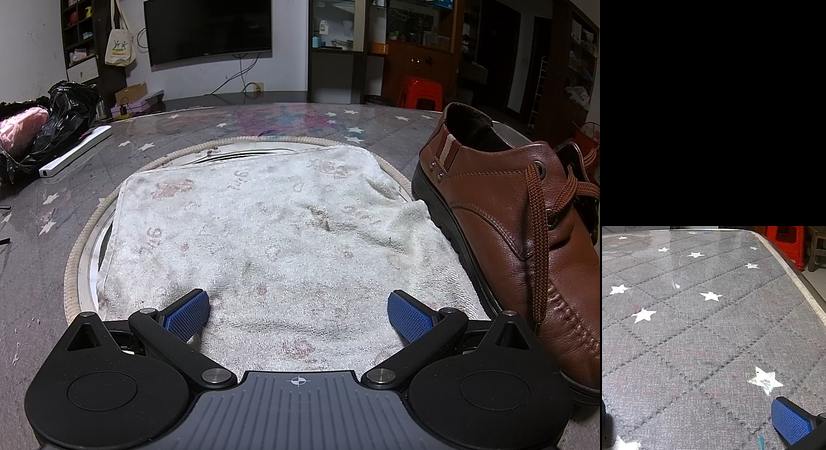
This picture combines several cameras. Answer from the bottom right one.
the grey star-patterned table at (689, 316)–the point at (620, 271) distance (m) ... 0.15
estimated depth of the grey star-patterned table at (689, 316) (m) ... 0.23
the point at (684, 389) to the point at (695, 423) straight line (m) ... 0.03
